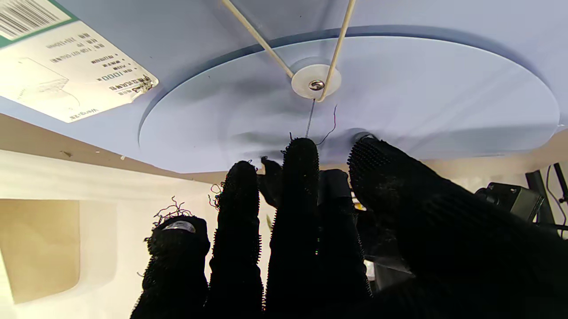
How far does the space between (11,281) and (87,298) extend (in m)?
0.085

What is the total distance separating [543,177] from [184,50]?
3.151 feet

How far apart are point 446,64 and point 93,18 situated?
6.09 inches

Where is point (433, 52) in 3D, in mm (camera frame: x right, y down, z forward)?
(71, -49, 111)

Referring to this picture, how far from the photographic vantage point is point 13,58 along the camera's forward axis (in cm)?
10.2

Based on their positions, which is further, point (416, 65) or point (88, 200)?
point (88, 200)

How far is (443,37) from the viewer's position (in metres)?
0.106

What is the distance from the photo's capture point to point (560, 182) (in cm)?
65.4

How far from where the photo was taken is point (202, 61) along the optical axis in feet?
0.381

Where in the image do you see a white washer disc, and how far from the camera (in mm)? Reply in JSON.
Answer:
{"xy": [316, 82], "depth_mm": 127}

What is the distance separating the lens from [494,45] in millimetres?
111

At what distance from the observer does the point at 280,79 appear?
12.7cm

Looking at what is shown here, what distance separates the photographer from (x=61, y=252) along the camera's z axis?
1.005 feet

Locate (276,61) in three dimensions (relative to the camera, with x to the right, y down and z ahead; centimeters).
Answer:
(-0.1, -4.6, 11.5)

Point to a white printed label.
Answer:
[67, 71]

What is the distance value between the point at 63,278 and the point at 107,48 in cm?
34.5

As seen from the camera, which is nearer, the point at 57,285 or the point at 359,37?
the point at 359,37

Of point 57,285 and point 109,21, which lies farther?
point 57,285

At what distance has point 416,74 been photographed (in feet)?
0.415
